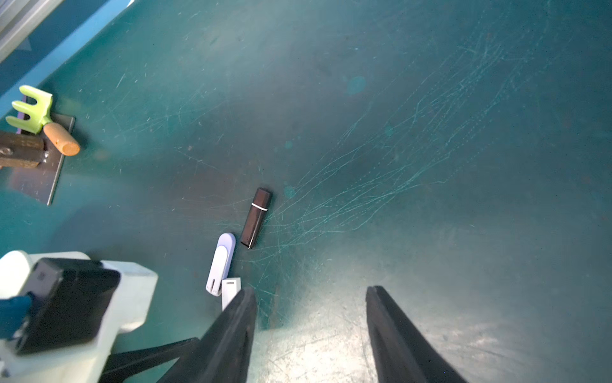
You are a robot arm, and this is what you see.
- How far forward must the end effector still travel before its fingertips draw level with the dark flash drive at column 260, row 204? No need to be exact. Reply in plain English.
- The forward distance from the fingertips along the gripper's pointing direction to the dark flash drive at column 260, row 204 is 127 mm.
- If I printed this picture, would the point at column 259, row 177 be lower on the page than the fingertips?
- No.
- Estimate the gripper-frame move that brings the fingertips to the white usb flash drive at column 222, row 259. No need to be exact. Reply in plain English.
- Measured from the fingertips in the tool frame, the white usb flash drive at column 222, row 259 lies 90 mm left, 82 mm down and 106 mm forward.
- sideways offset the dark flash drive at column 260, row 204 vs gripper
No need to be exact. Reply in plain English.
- Lining my fingers up with the dark flash drive at column 260, row 204 takes a sideways move of 48 mm left.
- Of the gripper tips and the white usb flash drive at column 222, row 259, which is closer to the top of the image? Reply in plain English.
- The white usb flash drive at column 222, row 259 is closer to the top edge than the gripper tips.
